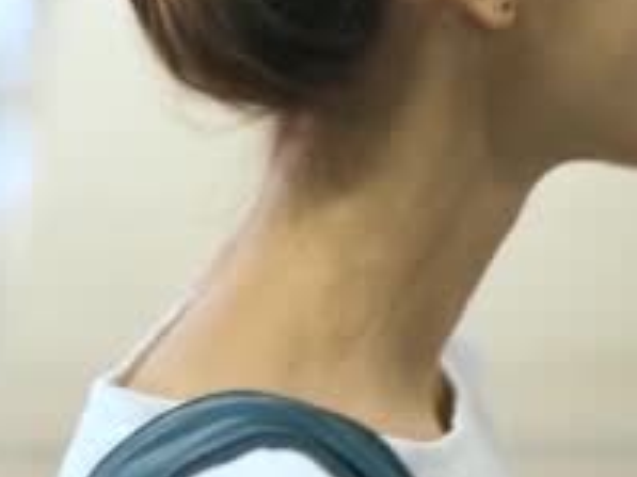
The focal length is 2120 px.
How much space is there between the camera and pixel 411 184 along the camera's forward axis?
3.58ft

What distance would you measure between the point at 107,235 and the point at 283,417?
5.28 m

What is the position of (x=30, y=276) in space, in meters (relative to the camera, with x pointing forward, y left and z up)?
(6.16, 0.83, -0.11)

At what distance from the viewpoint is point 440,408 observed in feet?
4.01

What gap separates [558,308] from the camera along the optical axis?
19.0 ft

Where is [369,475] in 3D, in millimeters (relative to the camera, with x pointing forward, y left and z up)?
(961, -23, -108)

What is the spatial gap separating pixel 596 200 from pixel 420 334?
454 cm

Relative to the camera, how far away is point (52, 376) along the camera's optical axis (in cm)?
599

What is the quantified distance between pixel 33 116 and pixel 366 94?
5.77 meters

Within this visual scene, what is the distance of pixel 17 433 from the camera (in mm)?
5904

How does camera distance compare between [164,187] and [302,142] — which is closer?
[302,142]

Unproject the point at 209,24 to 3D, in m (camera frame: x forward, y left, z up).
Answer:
(1.07, 0.05, 0.11)

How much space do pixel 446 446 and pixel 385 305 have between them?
0.08 metres

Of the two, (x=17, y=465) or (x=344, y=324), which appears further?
(x=17, y=465)

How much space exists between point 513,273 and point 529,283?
3.20ft

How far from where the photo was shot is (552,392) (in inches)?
231

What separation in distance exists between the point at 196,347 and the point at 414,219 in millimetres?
132

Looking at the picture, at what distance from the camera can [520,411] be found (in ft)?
19.2

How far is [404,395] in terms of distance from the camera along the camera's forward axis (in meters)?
1.11

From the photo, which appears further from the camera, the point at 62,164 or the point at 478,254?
the point at 62,164

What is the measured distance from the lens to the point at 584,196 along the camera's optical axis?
516 cm
